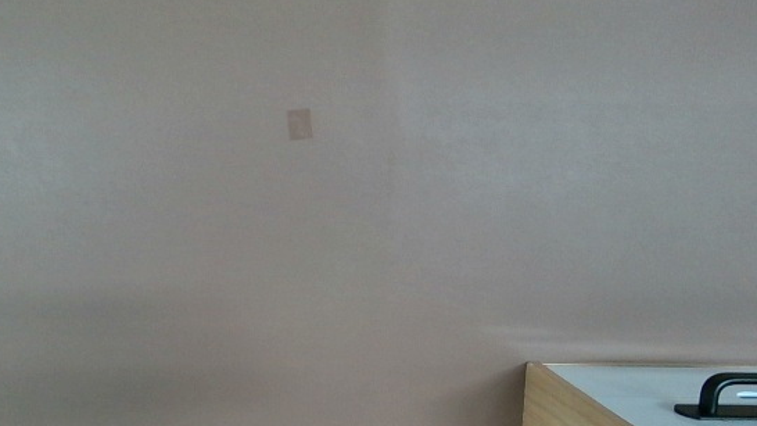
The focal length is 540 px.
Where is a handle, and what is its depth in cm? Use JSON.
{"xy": [709, 410], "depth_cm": 42.4}
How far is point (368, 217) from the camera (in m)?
0.56
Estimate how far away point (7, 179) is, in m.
0.55
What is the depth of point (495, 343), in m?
0.58
